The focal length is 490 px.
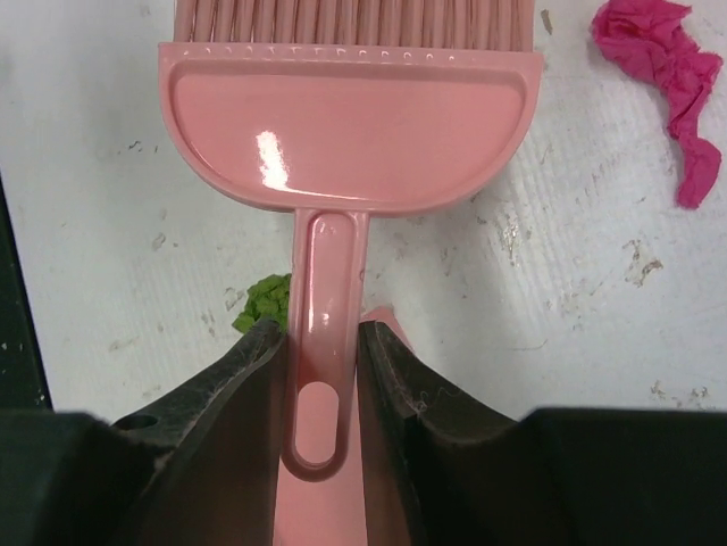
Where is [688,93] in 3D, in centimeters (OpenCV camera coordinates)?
(13.9, -7.6, 21.8)

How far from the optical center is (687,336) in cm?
22.9

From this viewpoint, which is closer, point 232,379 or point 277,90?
point 232,379

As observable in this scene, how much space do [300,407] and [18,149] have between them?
300 millimetres

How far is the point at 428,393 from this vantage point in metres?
0.09

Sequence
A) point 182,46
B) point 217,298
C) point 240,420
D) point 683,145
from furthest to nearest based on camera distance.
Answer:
point 217,298 > point 683,145 > point 182,46 > point 240,420

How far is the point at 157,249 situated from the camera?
0.29m

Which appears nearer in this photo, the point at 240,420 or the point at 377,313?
the point at 240,420

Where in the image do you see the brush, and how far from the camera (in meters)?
(352, 125), 0.144 meters

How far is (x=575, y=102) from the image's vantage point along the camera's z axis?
24.0 centimetres

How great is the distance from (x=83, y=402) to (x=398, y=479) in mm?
298

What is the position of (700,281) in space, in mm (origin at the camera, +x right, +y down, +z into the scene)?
(150, 4, 228)

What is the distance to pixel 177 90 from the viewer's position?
5.62 inches

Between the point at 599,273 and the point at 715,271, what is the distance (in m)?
0.05

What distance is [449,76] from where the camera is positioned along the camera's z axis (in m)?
0.14

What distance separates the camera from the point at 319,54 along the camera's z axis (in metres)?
0.14

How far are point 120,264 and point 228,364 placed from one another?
0.754 ft

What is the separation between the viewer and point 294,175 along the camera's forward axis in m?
0.14
